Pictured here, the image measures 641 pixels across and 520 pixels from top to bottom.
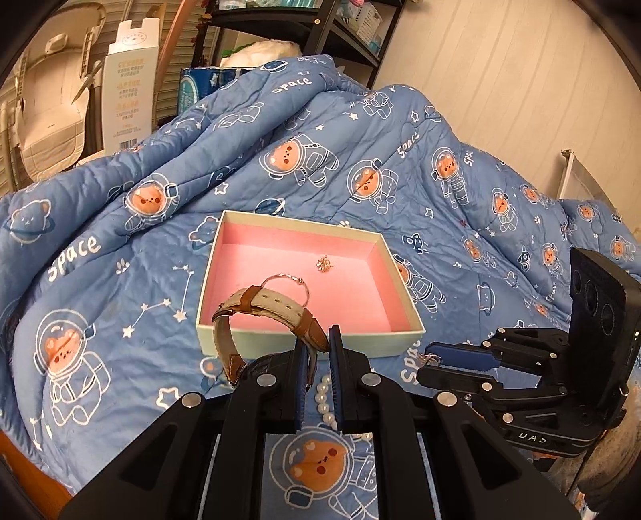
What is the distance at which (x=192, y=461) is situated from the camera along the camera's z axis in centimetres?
4.5

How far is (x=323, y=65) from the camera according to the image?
390 mm

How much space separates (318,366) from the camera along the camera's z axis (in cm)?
21.1

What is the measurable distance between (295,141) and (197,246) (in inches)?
7.89

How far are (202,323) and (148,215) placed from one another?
16.9 cm

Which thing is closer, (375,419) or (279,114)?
(375,419)

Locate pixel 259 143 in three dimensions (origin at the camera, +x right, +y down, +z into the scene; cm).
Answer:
(-9.7, -20.3, 35.1)

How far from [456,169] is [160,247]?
0.532 m

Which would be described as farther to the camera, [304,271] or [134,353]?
[304,271]

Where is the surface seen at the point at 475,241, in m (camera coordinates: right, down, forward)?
(0.365, -0.066, 0.492)

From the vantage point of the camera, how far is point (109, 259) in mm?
190

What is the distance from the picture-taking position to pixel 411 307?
234mm

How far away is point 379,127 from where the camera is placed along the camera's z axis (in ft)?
1.132

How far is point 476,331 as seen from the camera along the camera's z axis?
0.303 metres

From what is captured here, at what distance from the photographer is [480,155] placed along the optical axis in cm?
48.8

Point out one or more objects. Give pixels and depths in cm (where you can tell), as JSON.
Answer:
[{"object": "pale green box", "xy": [384, 344], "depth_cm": 21.1}, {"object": "blue space-bear quilt", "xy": [120, 255], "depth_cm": 20.5}, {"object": "watch", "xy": [260, 316]}]

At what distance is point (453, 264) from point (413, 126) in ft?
0.887

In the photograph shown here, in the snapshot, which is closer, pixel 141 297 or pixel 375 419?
pixel 375 419
